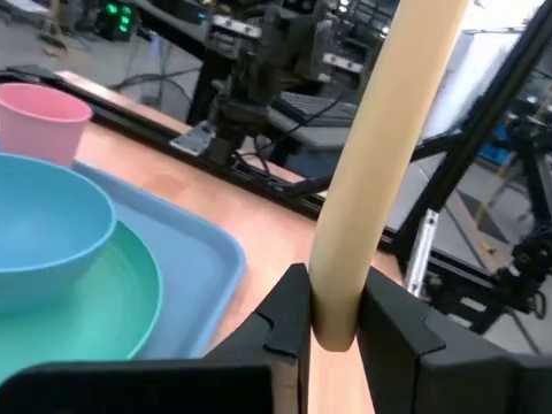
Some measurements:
<question>From where this photo was taken, how far away is the point at (x=347, y=307)?
Options: 1.4 inches | 0.9 inches | 3.4 inches | 2.2 inches</question>
<answer>3.4 inches</answer>
<question>For this image, determine the depth of the point at (x=2, y=261).
Options: 5.6 inches | 8.2 inches | 12.2 inches</question>
<answer>12.2 inches</answer>
<question>Would the pale cream rod @ (x=373, y=151) be farther from the viewpoint than the point at (x=227, y=146)?
Options: Yes | No</question>
<answer>No</answer>
<question>Please report the distance between the lens and the point at (x=150, y=119).
Options: 107.8 inches | 28.9 inches | 55.8 inches</question>
<answer>28.9 inches</answer>
